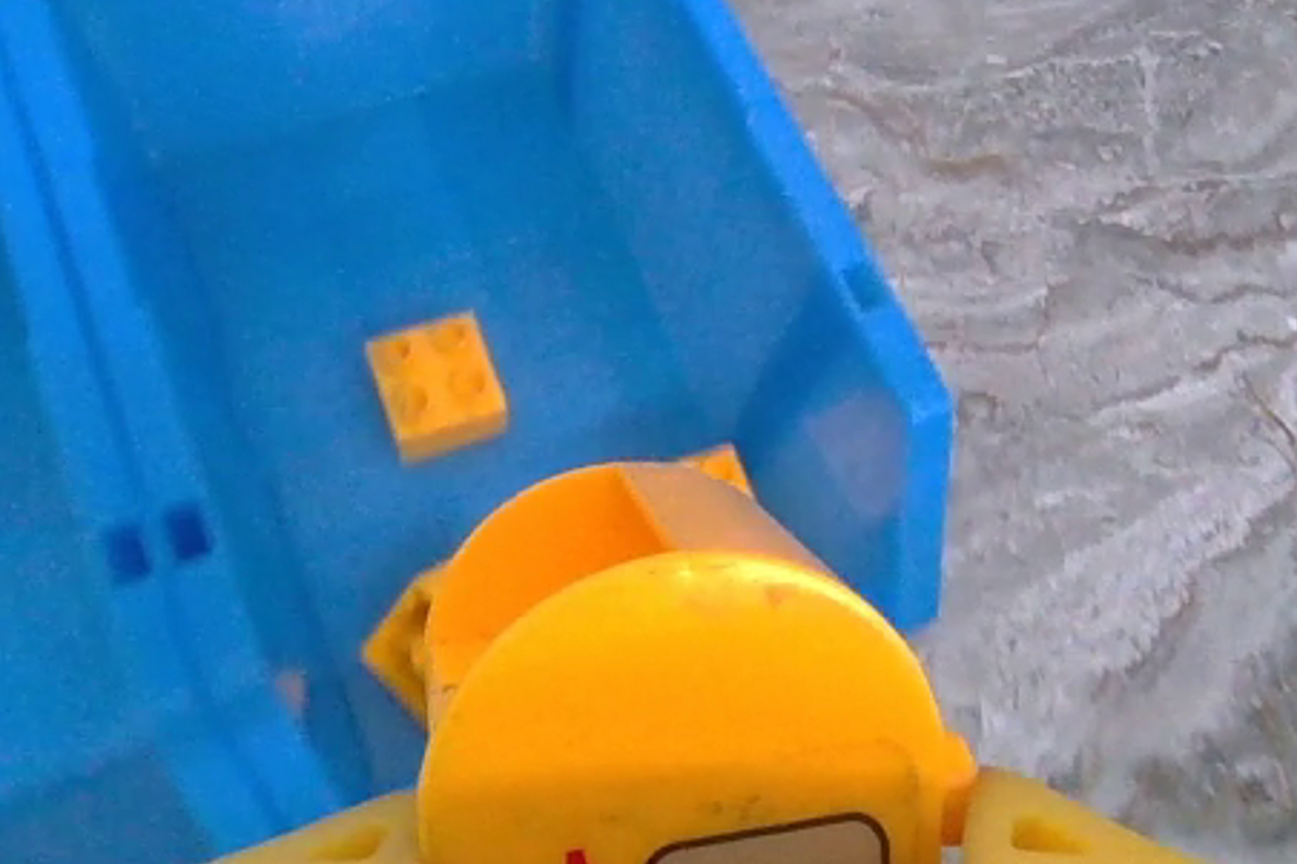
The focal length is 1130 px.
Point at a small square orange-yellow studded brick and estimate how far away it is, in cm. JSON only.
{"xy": [434, 374], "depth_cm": 31.8}
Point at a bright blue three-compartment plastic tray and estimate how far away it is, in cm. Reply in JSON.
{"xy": [116, 305], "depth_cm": 21.5}
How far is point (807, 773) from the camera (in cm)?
7.8
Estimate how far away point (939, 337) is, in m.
0.365
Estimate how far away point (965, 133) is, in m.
0.396
